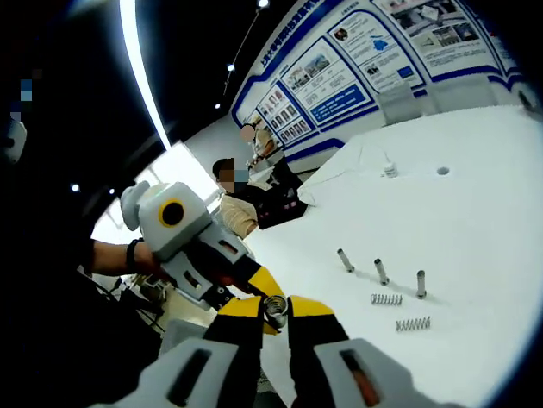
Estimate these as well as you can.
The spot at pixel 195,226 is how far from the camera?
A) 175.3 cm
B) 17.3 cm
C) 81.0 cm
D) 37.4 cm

B)

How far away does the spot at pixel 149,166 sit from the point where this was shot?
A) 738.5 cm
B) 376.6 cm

B)

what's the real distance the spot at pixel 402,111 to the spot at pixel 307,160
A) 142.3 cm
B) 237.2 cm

B)

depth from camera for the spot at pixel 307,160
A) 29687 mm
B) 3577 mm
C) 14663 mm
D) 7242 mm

B)

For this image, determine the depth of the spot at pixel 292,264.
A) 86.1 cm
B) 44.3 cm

B)

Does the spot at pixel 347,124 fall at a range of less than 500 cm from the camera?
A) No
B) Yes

B)

